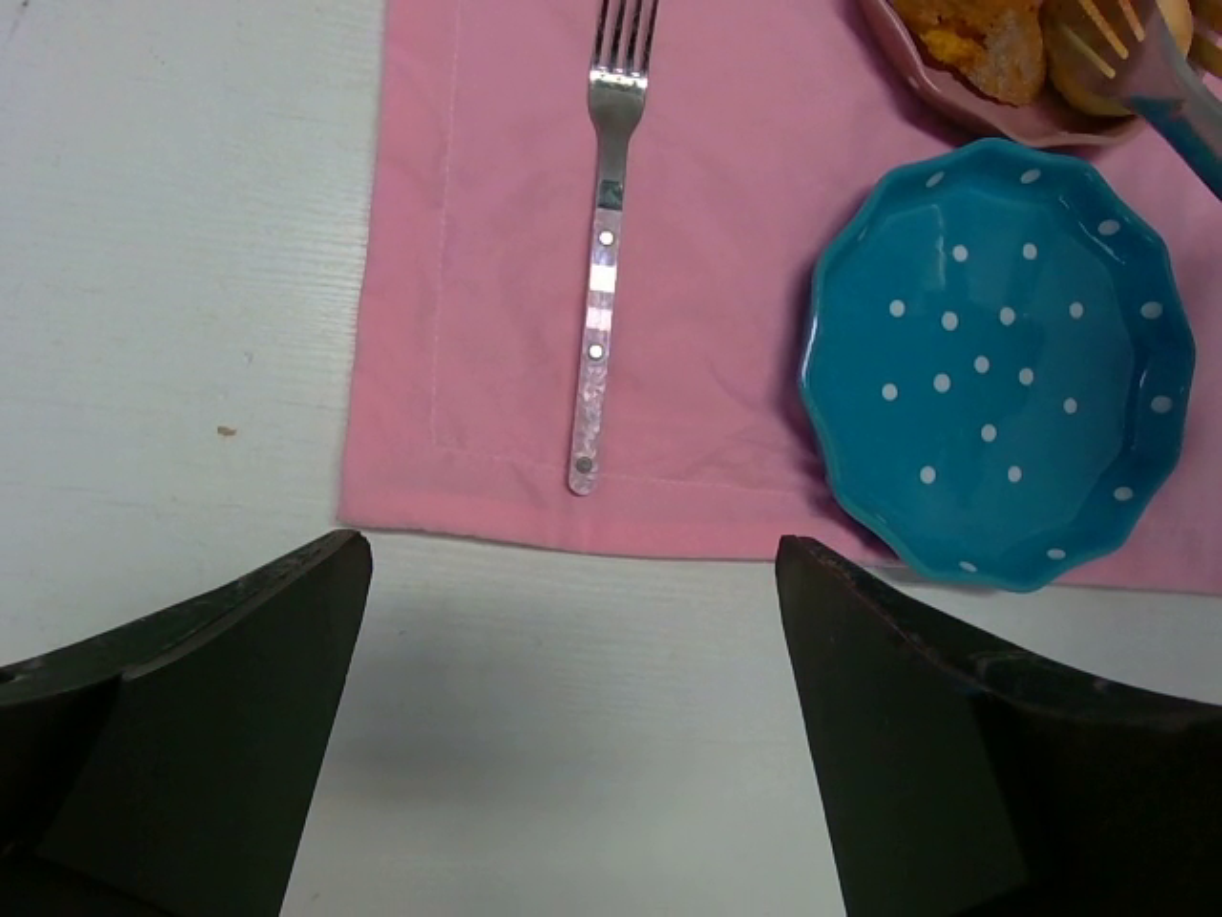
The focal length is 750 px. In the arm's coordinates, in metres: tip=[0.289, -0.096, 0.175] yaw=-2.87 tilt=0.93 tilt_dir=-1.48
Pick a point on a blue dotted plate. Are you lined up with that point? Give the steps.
Blue dotted plate: pixel (999, 362)
Going straight down, the gripper lands at: (495, 517)
Error right in the picture ~ 0.227 m
Error up in the picture ~ 0.070 m
Picture right, in the arm's axes = (cos(yaw), sin(yaw)) = (cos(-2.87), sin(-2.87)) = (-0.963, -0.268)
Picture up, in the arm's axes = (-sin(yaw), cos(yaw)) = (0.268, -0.963)
Move = error right * picture right + error up * picture up = 0.227 * (-0.963, -0.268) + 0.070 * (0.268, -0.963) = (-0.200, -0.128) m
Goal = tip + move = (0.289, -0.096) + (-0.200, -0.128) = (0.089, -0.224) m
Length of the move = sqrt((-0.200)**2 + (-0.128)**2) = 0.237 m
Lined up (within 0.02 m)? 0.237 >= 0.02, so no
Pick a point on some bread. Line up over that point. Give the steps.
Bread: pixel (990, 39)
Going straight down, the gripper lands at: (495, 517)
Error right in the picture ~ 0.208 m
Error up in the picture ~ 0.206 m
Picture right, in the arm's axes = (cos(yaw), sin(yaw)) = (cos(-2.87), sin(-2.87)) = (-0.963, -0.268)
Picture up, in the arm's axes = (-sin(yaw), cos(yaw)) = (0.268, -0.963)
Move = error right * picture right + error up * picture up = 0.208 * (-0.963, -0.268) + 0.206 * (0.268, -0.963) = (-0.145, -0.254) m
Goal = tip + move = (0.289, -0.096) + (-0.145, -0.254) = (0.144, -0.350) m
Length of the move = sqrt((-0.145)**2 + (-0.254)**2) = 0.292 m
Already lined up (within 0.02 m)? 0.292 >= 0.02, so no
